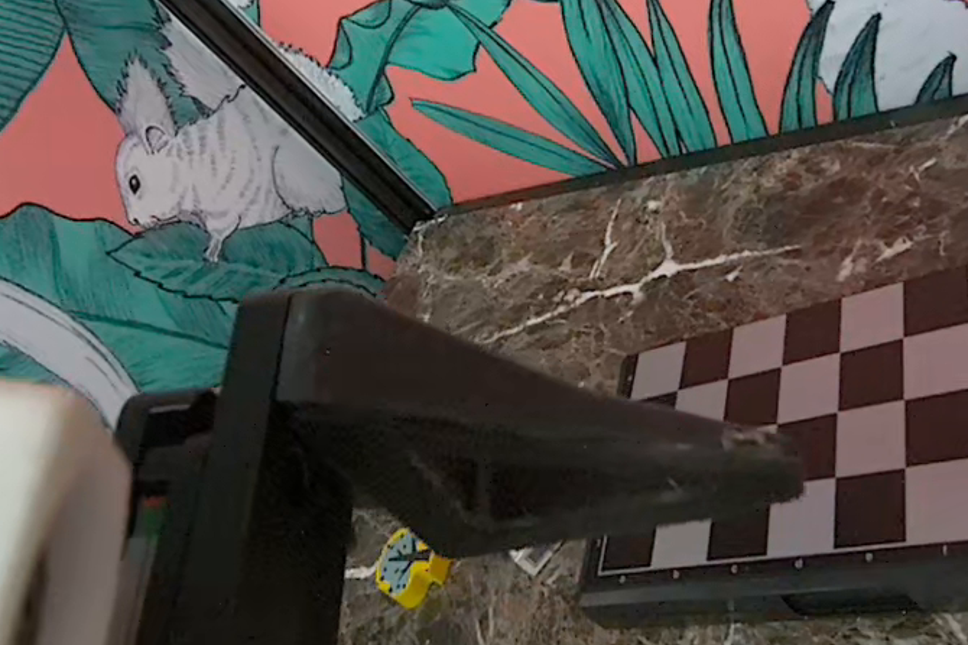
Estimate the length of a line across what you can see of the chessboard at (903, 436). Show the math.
Physical size ≈ 14.2 cm
Opposite edges: (893, 283), (916, 608)
Size in the image = √((916 - 893)² + (608 - 283)²) = 326 px
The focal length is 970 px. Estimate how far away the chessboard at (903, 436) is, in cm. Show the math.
Distance from the camera = focal length · physical size / size in the image = 970 · 14.2 / 326 = 42.3 cm
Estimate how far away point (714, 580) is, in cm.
44.5
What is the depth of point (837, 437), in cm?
44.9
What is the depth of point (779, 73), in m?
0.66
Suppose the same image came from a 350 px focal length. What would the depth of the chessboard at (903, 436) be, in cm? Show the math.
Distance from the camera = focal length · physical size / size in the image = 350 · 14.2 / 326 = 15.2 cm
